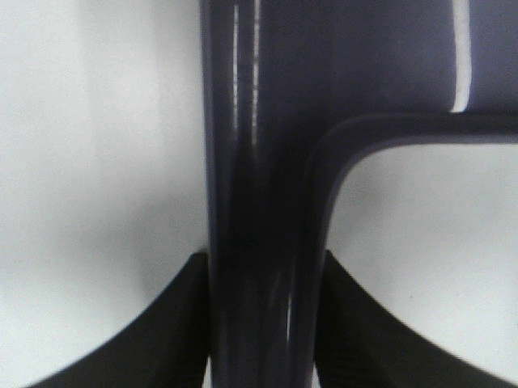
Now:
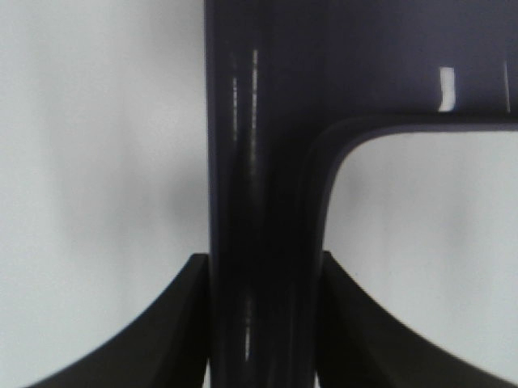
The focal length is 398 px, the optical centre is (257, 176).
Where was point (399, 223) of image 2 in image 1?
[480, 230]
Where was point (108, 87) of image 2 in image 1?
[45, 26]
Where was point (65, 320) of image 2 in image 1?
[16, 355]
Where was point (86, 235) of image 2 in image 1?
[33, 248]
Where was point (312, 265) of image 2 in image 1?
on the gripper
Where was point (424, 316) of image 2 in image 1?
[496, 346]
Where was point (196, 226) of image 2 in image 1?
[191, 235]
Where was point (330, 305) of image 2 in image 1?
on the gripper
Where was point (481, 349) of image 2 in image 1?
out of view
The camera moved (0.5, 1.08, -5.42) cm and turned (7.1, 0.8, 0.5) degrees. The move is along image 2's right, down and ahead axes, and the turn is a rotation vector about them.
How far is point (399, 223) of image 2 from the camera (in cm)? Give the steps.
Same point in image 1: (480, 230)
Lens distortion: small
With the camera's turn undone = (480, 230) rotated by (-7.1, -0.8, -0.5) degrees = (479, 279)
Shift in x = 479 - 399 = 80 px
Pixels from centre = 479 - 257 = 222 px
Depth = (focal length * move right - pixels from centre * move ahead) / shift = (398 * 0.5 - 222 * (-5.42)) / 80 = (199 - (-1203.24)) / 80 = 1402.24 / 80 = 17.5 cm
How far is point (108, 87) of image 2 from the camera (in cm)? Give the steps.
Same point in image 1: (45, 26)
Lens distortion: small
With the camera's turn undone = (45, 26) rotated by (-7.1, -0.8, -0.5) degrees = (45, 81)
Shift in x = 45 - 108 = -63 px
Pixels from centre = 45 - 257 = -212 px
Depth = (focal length * move right - pixels from centre * move ahead) / shift = (398 * 0.5 - (-212) * (-5.42)) / (-63) = (199 - 1149.04) / (-63) = -950.04 / (-63) = 15.1 cm
